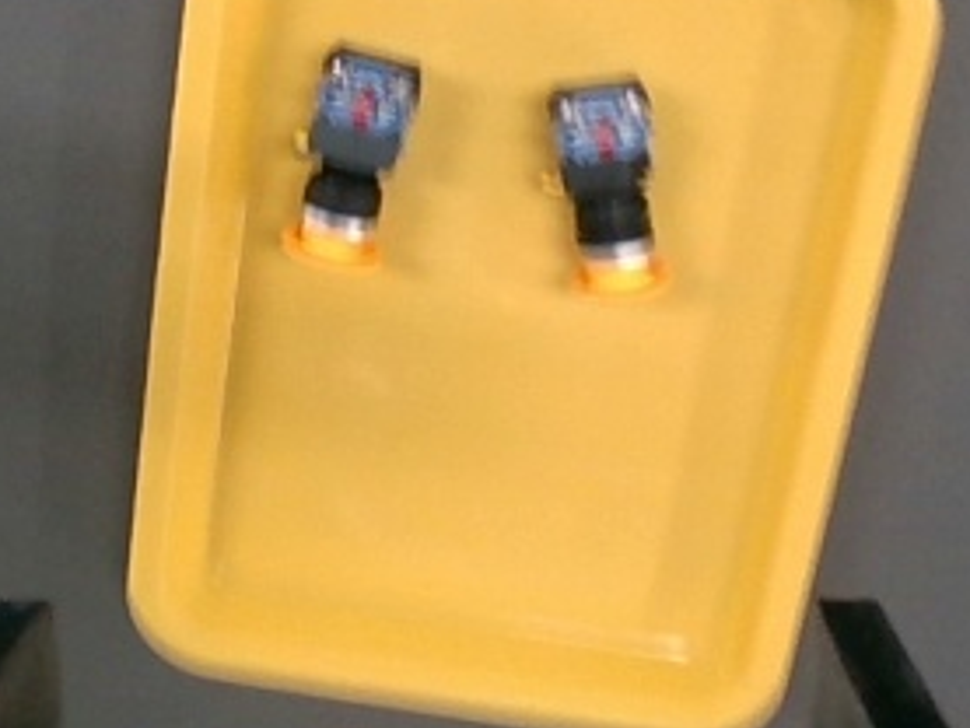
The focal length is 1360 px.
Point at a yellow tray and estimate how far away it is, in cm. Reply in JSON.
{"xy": [442, 484], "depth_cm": 55.6}
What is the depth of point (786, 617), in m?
0.540
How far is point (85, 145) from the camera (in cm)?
53.1
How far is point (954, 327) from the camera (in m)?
0.536
